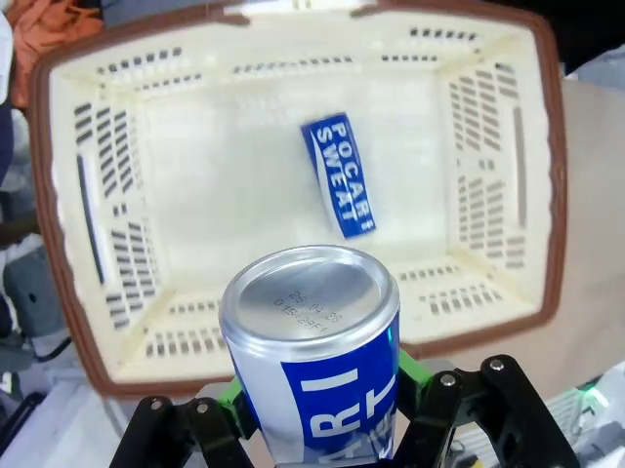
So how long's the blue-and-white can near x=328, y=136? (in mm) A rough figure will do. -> 137
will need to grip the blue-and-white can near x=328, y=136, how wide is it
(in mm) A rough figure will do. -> 53
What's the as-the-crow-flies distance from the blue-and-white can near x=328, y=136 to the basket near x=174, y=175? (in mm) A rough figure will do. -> 182
